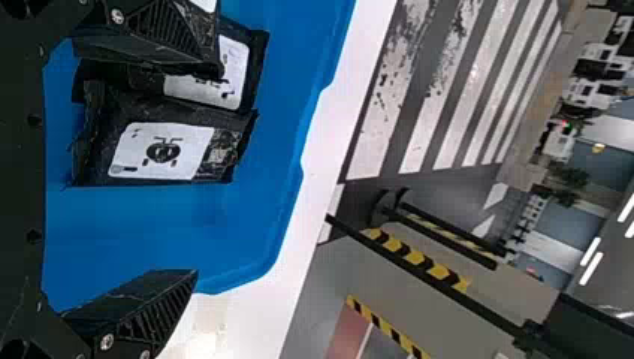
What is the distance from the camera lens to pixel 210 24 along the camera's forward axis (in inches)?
8.20

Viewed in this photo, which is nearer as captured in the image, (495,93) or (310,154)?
(310,154)

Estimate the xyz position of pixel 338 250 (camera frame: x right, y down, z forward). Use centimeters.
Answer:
(15.3, 52.0, 232.6)

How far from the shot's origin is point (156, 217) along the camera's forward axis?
0.992 ft

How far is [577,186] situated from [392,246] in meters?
10.16

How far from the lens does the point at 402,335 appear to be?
8.017 feet

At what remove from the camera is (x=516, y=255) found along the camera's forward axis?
10.73 m

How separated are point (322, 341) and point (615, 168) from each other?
10.10 meters

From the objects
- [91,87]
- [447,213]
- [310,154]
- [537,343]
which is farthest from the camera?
[447,213]

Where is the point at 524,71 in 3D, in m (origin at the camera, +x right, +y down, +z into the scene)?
(2.751, -1.429, 4.270)

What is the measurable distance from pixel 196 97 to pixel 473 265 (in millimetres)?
2597

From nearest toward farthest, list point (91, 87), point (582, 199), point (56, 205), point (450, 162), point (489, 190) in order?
point (91, 87) → point (56, 205) → point (450, 162) → point (489, 190) → point (582, 199)

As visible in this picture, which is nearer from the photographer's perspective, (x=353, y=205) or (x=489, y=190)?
(x=353, y=205)

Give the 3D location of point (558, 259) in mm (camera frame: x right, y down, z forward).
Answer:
(7557, 2553, 10046)

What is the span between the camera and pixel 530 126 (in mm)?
6010

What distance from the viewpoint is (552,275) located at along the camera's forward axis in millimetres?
10109

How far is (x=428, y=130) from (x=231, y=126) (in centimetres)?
264.7

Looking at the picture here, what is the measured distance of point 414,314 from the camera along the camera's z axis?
7.808 feet

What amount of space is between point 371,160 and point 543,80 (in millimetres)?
5187

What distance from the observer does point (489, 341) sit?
6.757 feet

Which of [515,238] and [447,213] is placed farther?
[515,238]

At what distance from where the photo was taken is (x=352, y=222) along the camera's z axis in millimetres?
2321

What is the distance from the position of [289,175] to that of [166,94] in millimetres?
128
